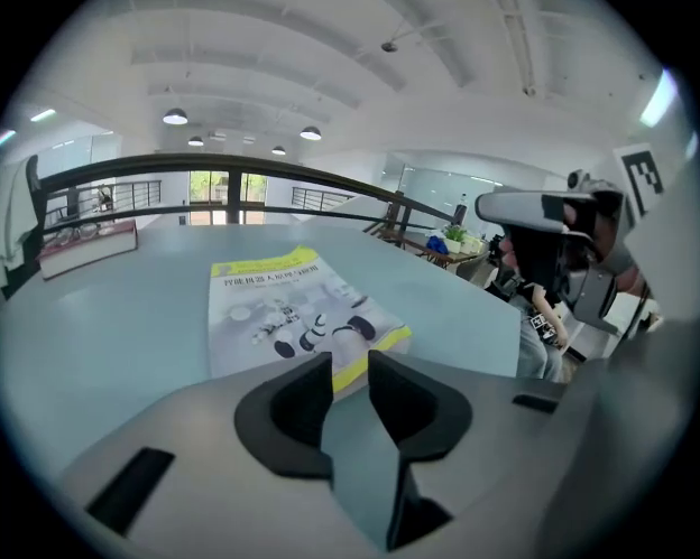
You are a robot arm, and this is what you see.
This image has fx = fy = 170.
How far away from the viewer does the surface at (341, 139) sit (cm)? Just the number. 426.7
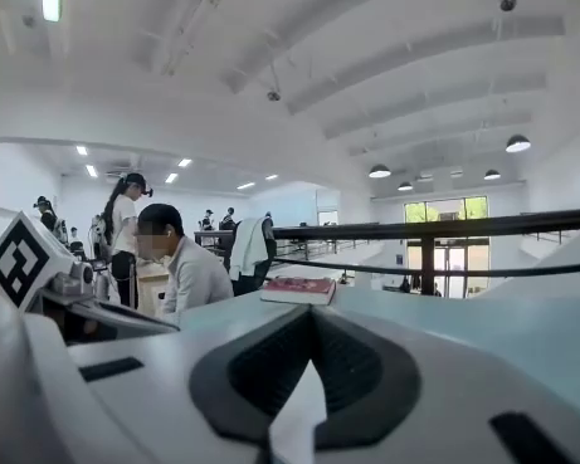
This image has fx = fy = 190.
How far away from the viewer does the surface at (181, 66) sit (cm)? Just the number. 214.1
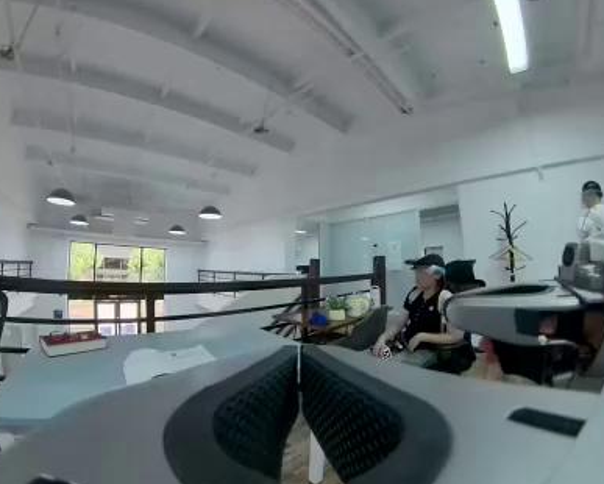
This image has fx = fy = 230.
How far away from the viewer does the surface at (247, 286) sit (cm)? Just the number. 187.0
